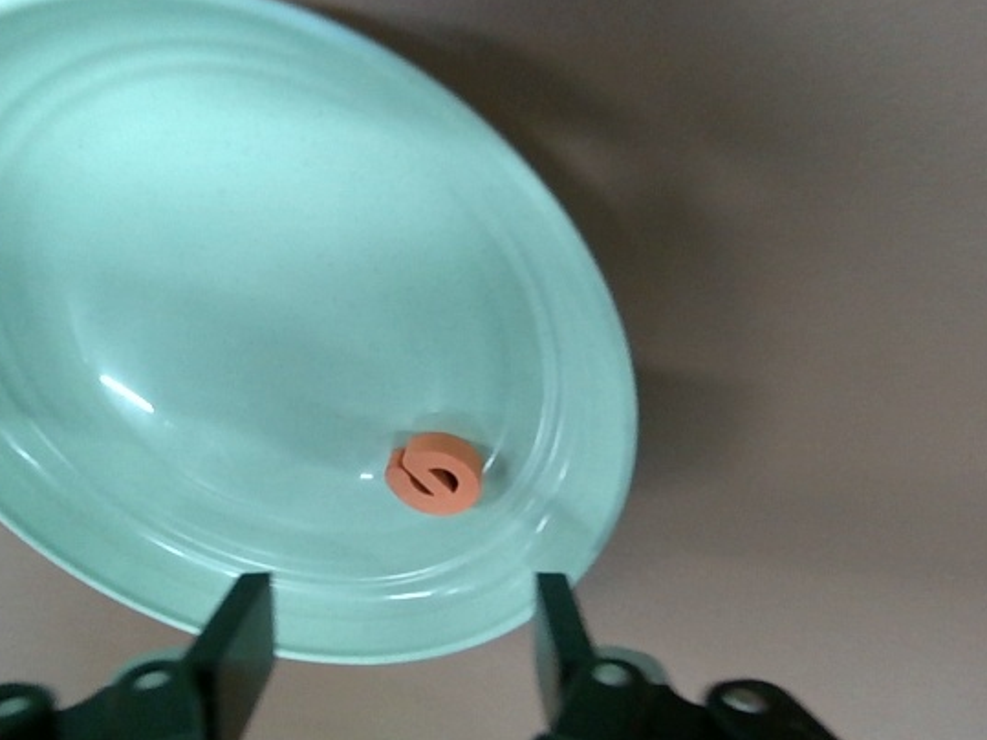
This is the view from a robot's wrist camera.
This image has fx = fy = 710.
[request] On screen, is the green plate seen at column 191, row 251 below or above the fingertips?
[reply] above
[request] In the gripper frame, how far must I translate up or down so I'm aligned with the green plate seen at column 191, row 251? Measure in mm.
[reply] up: 82 millimeters
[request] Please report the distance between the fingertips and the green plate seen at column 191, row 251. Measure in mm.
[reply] 103 millimeters
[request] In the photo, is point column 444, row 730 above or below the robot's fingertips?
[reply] below
